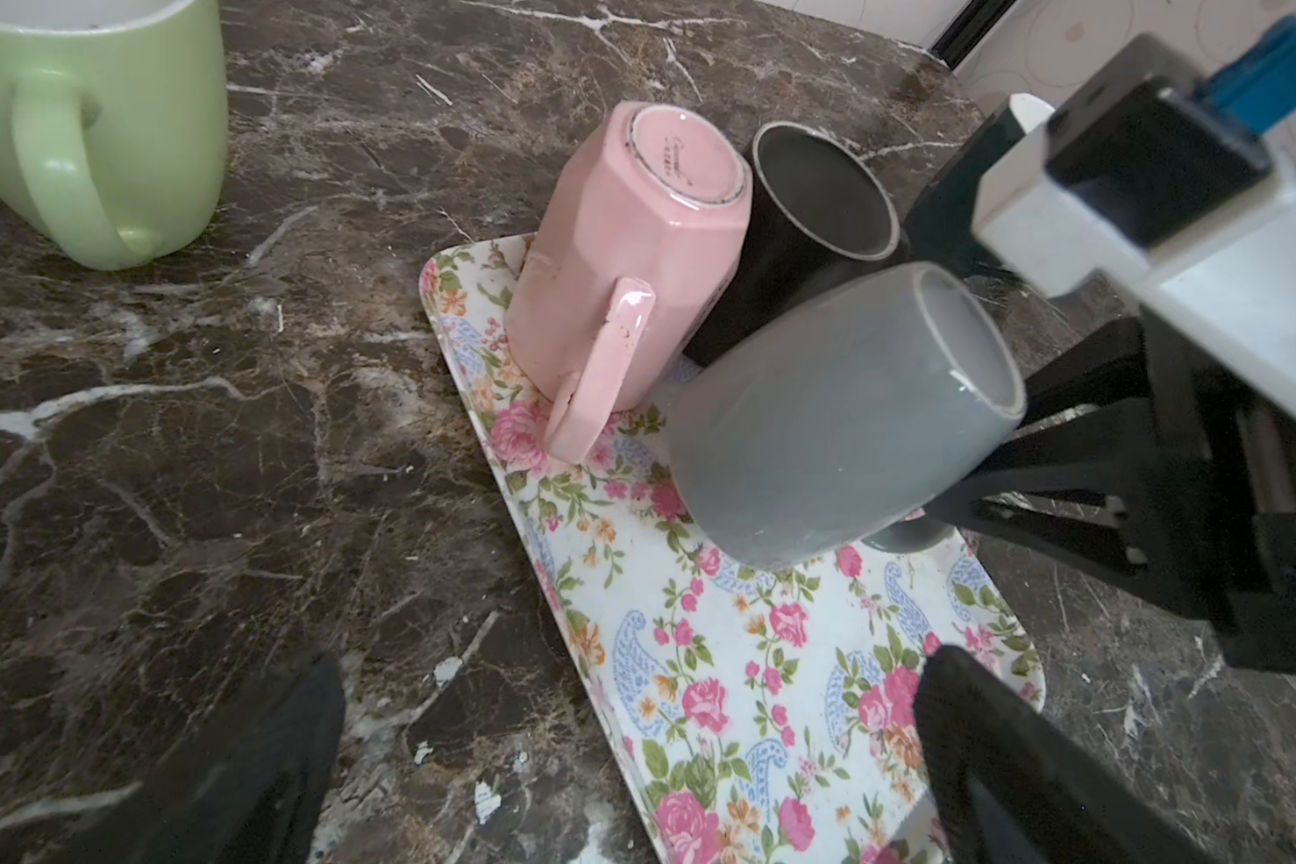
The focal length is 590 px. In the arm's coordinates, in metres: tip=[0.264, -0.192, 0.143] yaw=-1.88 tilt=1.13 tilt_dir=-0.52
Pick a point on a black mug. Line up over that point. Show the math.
Black mug: pixel (823, 236)
Spot straight below the gripper: (459, 747)
Error right in the picture ≈ 0.107 m
Error up in the picture ≈ 0.167 m
Picture right, in the arm's axes = (cos(yaw), sin(yaw)) = (cos(-1.88), sin(-1.88)) = (-0.304, -0.953)
Picture up, in the arm's axes = (-sin(yaw), cos(yaw)) = (0.953, -0.304)
Move = error right × picture right + error up × picture up = 0.107 × (-0.304, -0.953) + 0.167 × (0.953, -0.304) = (0.127, -0.153) m
Target = tip + move = (0.264, -0.192) + (0.127, -0.153) = (0.391, -0.345) m
Distance to move = √(0.127² + (-0.153)²) = 0.199 m
Already lined up (within 0.02 m)? 0.199 ≥ 0.02, so no
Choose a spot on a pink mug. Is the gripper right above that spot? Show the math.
Pink mug: pixel (630, 262)
Spot straight below the gripper: (459, 747)
Error right in the picture ≈ 0.021 m
Error up in the picture ≈ 0.128 m
Picture right, in the arm's axes = (cos(yaw), sin(yaw)) = (cos(-1.88), sin(-1.88)) = (-0.304, -0.953)
Picture up, in the arm's axes = (-sin(yaw), cos(yaw)) = (0.953, -0.304)
Move = error right × picture right + error up × picture up = 0.021 × (-0.304, -0.953) + 0.128 × (0.953, -0.304) = (0.116, -0.059) m
Target = tip + move = (0.264, -0.192) + (0.116, -0.059) = (0.380, -0.251) m
Distance to move = √(0.116² + (-0.059)²) = 0.130 m
Lined up (within 0.02 m)? 0.130 ≥ 0.02, so no
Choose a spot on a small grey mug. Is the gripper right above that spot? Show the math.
Small grey mug: pixel (858, 404)
Spot straight below the gripper: (459, 747)
Error right in the picture ≈ 0.081 m
Error up in the picture ≈ 0.074 m
Picture right, in the arm's axes = (cos(yaw), sin(yaw)) = (cos(-1.88), sin(-1.88)) = (-0.304, -0.953)
Picture up, in the arm's axes = (-sin(yaw), cos(yaw)) = (0.953, -0.304)
Move = error right × picture right + error up × picture up = 0.081 × (-0.304, -0.953) + 0.074 × (0.953, -0.304) = (0.046, -0.100) m
Target = tip + move = (0.264, -0.192) + (0.046, -0.100) = (0.310, -0.292) m
Distance to move = √(0.046² + (-0.100)²) = 0.110 m
Lined up (within 0.02 m)? 0.110 ≥ 0.02, so no
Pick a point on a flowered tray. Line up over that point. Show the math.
Flowered tray: pixel (753, 674)
Spot straight below the gripper: (459, 747)
Error right in the picture ≈ 0.114 m
Error up in the picture ≈ 0.025 m
Picture right, in the arm's axes = (cos(yaw), sin(yaw)) = (cos(-1.88), sin(-1.88)) = (-0.304, -0.953)
Picture up, in the arm's axes = (-sin(yaw), cos(yaw)) = (0.953, -0.304)
Move = error right × picture right + error up × picture up = 0.114 × (-0.304, -0.953) + 0.025 × (0.953, -0.304) = (-0.011, -0.116) m
Target = tip + move = (0.264, -0.192) + (-0.011, -0.116) = (0.253, -0.308) m
Distance to move = √((-0.011)² + (-0.116)²) = 0.117 m
Already lined up (within 0.02 m)? 0.117 ≥ 0.02, so no
